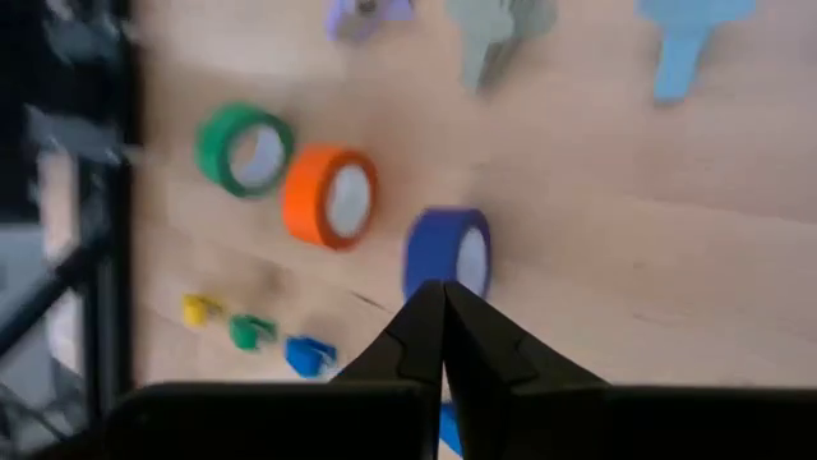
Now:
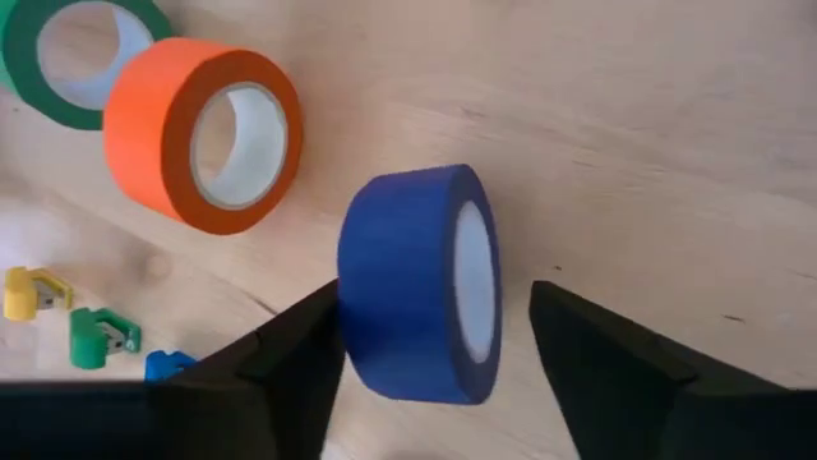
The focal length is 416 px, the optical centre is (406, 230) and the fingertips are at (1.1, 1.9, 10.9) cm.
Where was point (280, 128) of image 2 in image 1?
[365, 186]
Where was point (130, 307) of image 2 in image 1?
[267, 310]
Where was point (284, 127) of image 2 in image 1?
[368, 185]
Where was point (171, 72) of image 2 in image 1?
[317, 167]
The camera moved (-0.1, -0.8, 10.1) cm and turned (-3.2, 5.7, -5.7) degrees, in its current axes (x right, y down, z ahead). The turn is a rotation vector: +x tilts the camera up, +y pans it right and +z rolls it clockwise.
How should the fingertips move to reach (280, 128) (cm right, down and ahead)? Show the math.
In image 1: (365, 186)
Lens distortion: small
Corrected for the turn = (365, 186) rotated by (3.2, -5.7, 5.7) degrees = (328, 156)
Shift in x = 328 - 280 = 48 px
Pixels from centre = 328 - 406 = -78 px
Depth = (focal length * move right - pixels from centre * move ahead) / shift = (416 * (-0.1) - (-78) * 10.1) / 48 = (-41.6 - (-787.8)) / 48 = 746.2 / 48 = 15.5 cm
Right of the camera = (x - centre x) * depth / focal length = (280 - 406) * 15.5 / 416 = -4.7 cm
Down from the camera = (y - centre y) * depth / focal length = (128 - 230) * 15.5 / 416 = -3.8 cm
Offset = (right, down, depth) - fingertips = (-4.7, -3.8, 15.5) - (1.1, 1.9, 10.9) = (-5.8, -5.7, 4.6) cm
Would closing now pinch that exact spot? no
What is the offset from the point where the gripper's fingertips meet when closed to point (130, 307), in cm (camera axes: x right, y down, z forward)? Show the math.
In image 1: (267, 310)
Lens distortion: small
Corrected for the turn = (267, 310) rotated by (3.2, -5.7, 5.7) degrees = (214, 272)
Shift in x = 214 - 130 = 84 px
Pixels from centre = 214 - 406 = -192 px
Depth = (focal length * move right - pixels from centre * move ahead) / shift = (416 * (-0.1) - (-192) * 10.1) / 84 = (-41.6 - (-1939.2)) / 84 = 1897.6 / 84 = 22.6 cm
Right of the camera = (x - centre x) * depth / focal length = (130 - 406) * 22.6 / 416 = -15.0 cm
Down from the camera = (y - centre y) * depth / focal length = (307 - 230) * 22.6 / 416 = 4.2 cm
Offset = (right, down, depth) - fingertips = (-15.0, 4.2, 22.6) - (1.1, 1.9, 10.9) = (-16.1, 2.3, 11.7) cm
Would closing now pinch that exact spot? no
